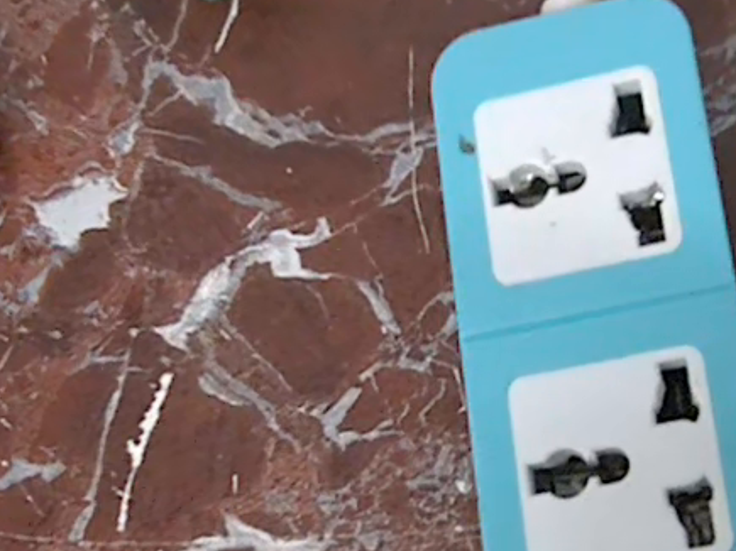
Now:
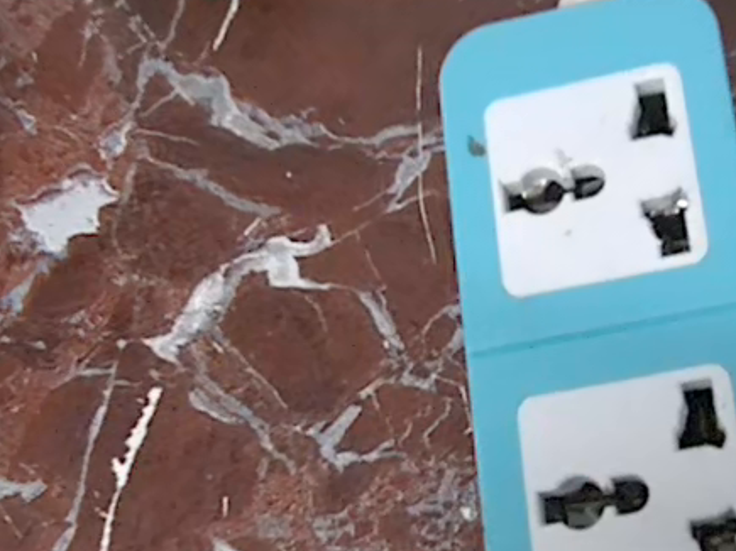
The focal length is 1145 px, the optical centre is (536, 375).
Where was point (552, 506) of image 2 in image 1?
[540, 478]
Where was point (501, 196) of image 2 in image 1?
[490, 191]
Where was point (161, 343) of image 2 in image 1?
[171, 332]
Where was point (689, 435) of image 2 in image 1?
[666, 410]
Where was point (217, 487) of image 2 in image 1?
[227, 466]
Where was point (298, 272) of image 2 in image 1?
[300, 263]
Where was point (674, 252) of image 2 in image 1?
[650, 242]
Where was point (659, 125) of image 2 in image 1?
[635, 124]
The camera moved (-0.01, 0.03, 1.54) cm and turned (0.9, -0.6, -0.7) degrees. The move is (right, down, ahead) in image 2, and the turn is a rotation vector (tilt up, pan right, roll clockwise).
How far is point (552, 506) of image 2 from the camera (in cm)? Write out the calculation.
In image 1: (540, 478)
Lens distortion: small, but non-square pixels can throw off triangulation
Depth by eye ≈ 17.9 cm
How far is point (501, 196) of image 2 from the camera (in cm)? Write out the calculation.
In image 1: (490, 191)
Lens distortion: small, but non-square pixels can throw off triangulation
Depth by eye ≈ 19.3 cm
